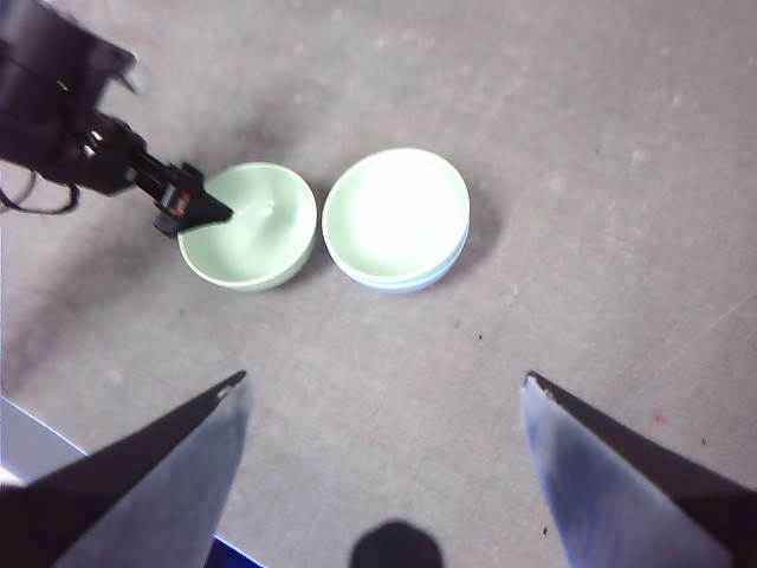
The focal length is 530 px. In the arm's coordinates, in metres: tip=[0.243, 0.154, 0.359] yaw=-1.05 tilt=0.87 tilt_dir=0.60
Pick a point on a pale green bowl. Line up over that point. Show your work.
Pale green bowl: at (256, 251)
Spot straight below the gripper: (423, 516)
Gap right in the image ~ -0.165 m
Gap up in the image ~ 0.249 m
Image right, in the arm's axes = (cos(yaw), sin(yaw)) = (cos(-1.05), sin(-1.05)) = (0.498, -0.867)
Image up, in the arm's axes = (-sin(yaw), cos(yaw)) = (0.867, 0.498)
Move = gap right * image right + gap up * image up = -0.165 * (0.498, -0.867) + 0.249 * (0.867, 0.498) = (0.134, 0.267) m
Goal = tip + move = (0.243, 0.154) + (0.134, 0.267) = (0.377, 0.421) m
Length of the move = sqrt(0.134**2 + 0.267**2) = 0.299 m
Lined up before moving (within 0.02 m)? 0.299 >= 0.02, so no
